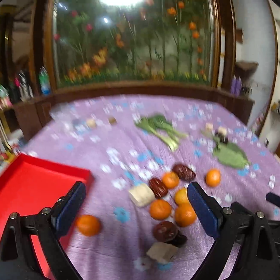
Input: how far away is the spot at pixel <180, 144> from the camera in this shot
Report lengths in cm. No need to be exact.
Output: Roughly 34 cm.
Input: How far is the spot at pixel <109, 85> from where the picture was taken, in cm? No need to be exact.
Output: About 119 cm.
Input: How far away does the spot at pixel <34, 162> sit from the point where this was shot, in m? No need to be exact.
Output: Depth: 0.24 m.
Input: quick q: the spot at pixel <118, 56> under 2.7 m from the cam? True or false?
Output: true
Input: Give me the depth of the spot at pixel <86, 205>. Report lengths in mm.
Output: The depth is 192 mm.
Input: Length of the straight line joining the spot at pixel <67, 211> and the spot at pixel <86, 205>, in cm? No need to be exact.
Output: Approximately 15 cm.
